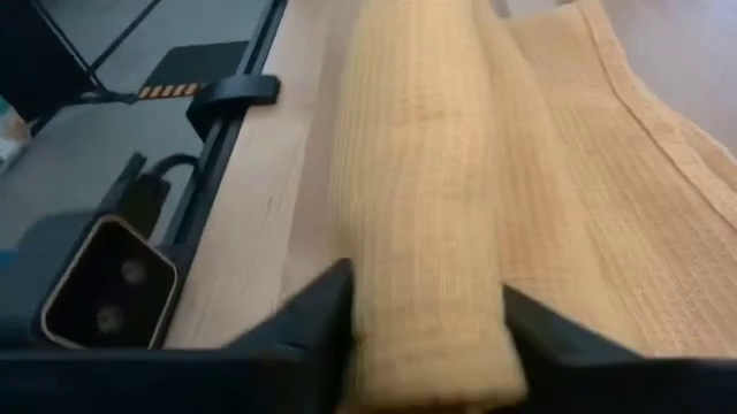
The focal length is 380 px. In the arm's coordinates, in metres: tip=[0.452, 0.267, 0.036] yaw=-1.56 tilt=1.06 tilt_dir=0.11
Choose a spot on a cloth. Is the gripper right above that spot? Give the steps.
Cloth: pixel (613, 239)
Where the gripper would land: (414, 319)
Gap right in the picture: about 0.075 m
Gap up in the picture: about 0.024 m
Picture right, in the arm's axes = (cos(yaw), sin(yaw)) = (cos(-1.56), sin(-1.56)) = (0.011, -1.000)
Picture up, in the arm's axes = (-sin(yaw), cos(yaw)) = (1.000, 0.011)
Move = gap right * picture right + gap up * picture up = 0.075 * (0.011, -1.000) + 0.024 * (1.000, 0.011) = (0.025, -0.075) m
New position = tip + move = (0.452, 0.267) + (0.025, -0.075) = (0.477, 0.192) m
Distance to move = sqrt(0.025^2 + (-0.075)^2) = 0.079 m
Lined up (within 0.02 m)? 0.079 >= 0.02, so no
